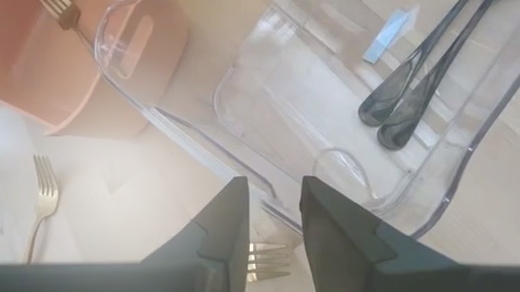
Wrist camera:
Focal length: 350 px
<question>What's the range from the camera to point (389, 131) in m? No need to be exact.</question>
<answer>0.22 meters</answer>
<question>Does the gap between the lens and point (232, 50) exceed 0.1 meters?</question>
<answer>yes</answer>
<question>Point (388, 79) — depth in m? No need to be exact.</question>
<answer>0.22 meters</answer>
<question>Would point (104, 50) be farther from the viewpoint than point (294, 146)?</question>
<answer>no</answer>
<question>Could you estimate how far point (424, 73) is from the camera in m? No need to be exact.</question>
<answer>0.22 meters</answer>
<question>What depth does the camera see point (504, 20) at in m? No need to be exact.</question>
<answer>0.21 meters</answer>
